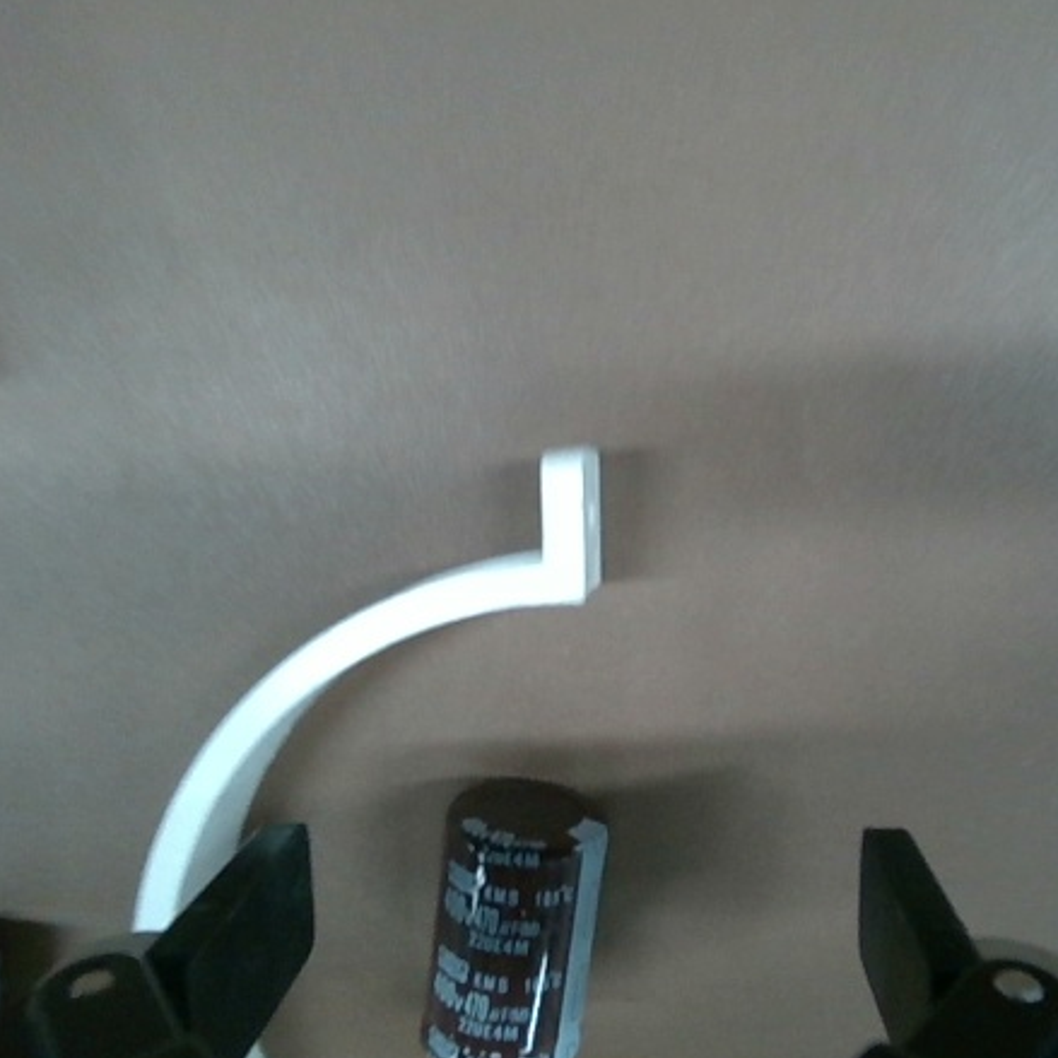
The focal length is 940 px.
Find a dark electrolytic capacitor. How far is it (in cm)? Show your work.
Position in the image: (514, 926)
Edges: (435, 925), (590, 944)
Span in the image = √((590 − 435)² + (944 − 925)²) = 156 px
Physical span ≈ 2.8 cm
Distance from the camera = focal length × physical span ÷ span in the image = 940 × 2.8 ÷ 156 = 16.9 cm
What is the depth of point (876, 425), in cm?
17.6
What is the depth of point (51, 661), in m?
0.187
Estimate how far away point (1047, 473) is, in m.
0.177
